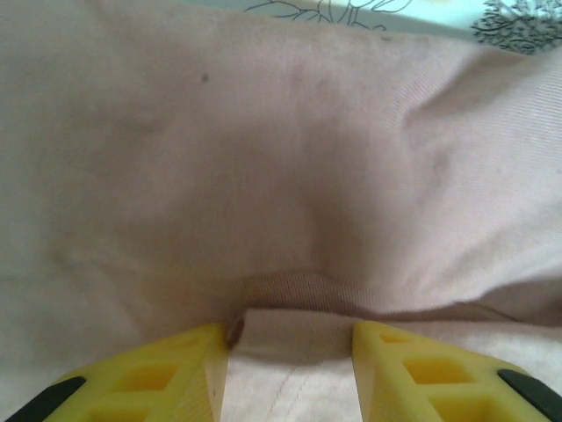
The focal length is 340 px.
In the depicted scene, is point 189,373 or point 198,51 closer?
point 189,373

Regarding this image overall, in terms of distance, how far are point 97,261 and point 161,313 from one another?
2.2 cm

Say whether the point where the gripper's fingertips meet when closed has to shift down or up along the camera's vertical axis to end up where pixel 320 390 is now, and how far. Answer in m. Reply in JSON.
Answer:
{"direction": "down", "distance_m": 0.021}

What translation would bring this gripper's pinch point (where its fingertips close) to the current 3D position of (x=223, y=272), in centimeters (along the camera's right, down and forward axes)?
(-1.9, -1.7, 0.1)

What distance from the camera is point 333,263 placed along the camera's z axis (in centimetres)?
9.6

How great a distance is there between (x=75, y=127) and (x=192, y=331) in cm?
6.1

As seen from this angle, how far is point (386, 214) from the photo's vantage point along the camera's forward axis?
0.302 ft

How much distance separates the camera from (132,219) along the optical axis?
0.300ft

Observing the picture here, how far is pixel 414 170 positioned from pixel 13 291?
11.3cm

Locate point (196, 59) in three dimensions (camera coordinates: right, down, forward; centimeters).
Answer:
(-2.3, -3.9, 8.8)

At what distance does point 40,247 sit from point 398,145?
0.326 feet

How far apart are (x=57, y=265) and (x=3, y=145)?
0.03 metres

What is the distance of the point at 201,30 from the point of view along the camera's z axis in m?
0.09

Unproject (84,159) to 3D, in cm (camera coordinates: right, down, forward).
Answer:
(-5.3, -1.4, 9.0)

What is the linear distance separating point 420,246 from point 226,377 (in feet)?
0.21

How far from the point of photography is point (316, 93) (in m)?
0.09

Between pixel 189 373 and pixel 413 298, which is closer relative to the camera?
pixel 189 373

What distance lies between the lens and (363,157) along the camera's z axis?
9.0 centimetres

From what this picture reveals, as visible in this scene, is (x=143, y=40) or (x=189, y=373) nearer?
(x=189, y=373)

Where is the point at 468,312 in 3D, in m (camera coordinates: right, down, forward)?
(0.055, 0.030, 0.102)

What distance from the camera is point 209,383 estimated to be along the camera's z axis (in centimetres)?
7.5

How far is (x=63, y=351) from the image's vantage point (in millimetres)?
96

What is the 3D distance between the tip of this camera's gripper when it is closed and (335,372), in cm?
2.0

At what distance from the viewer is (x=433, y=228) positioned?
9.3 centimetres

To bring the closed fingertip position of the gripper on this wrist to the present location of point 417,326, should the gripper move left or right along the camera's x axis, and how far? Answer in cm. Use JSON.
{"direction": "right", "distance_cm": 3.7}
